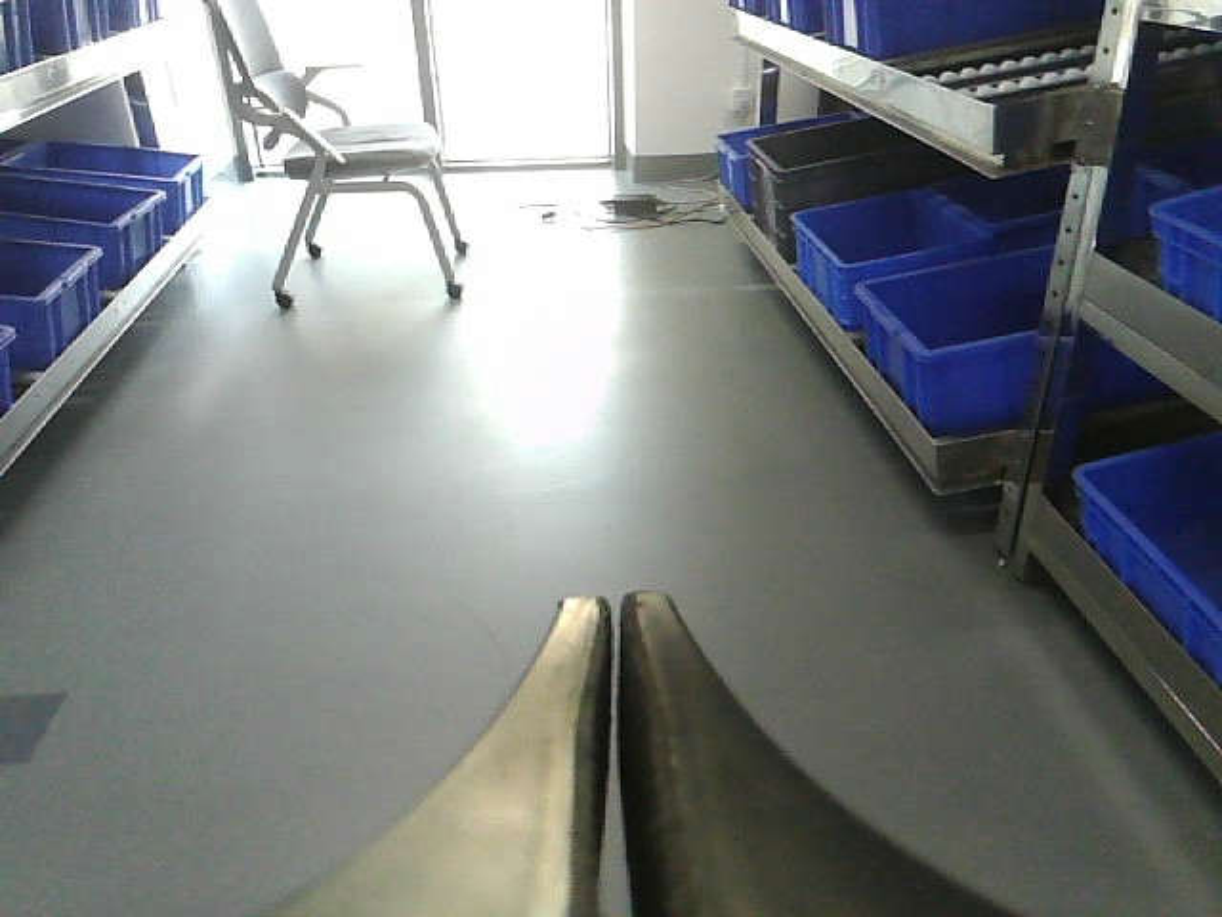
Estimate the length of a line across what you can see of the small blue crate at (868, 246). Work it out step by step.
Actual size ≈ 35.1 cm
Edge pixels: (807, 283), (943, 202)
Size in the image = √((943 − 807)² + (283 − 202)²) = 158 px
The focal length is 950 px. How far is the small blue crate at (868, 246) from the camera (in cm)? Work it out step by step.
Distance = focal length × actual size / size in the image = 950 × 35.1 / 158 = 211.0 cm
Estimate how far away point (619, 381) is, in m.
2.363
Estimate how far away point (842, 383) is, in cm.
230.0
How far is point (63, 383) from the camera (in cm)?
202.2
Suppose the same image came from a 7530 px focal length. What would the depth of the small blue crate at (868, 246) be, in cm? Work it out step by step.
Distance = focal length × actual size / size in the image = 7530 × 35.1 / 158 = 1672.8 cm
